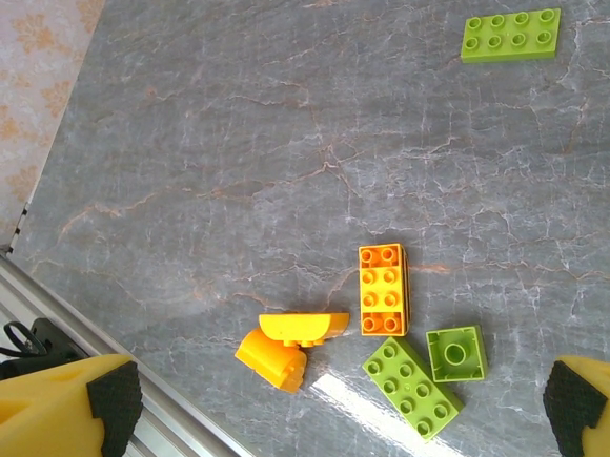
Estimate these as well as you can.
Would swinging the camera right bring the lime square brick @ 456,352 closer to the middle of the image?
yes
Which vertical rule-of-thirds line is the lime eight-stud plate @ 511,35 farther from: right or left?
left
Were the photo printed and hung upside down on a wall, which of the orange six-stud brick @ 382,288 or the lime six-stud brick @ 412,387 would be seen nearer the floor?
the orange six-stud brick
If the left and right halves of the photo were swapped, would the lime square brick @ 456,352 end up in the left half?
yes
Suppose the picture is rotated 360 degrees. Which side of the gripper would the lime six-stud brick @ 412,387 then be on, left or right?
right
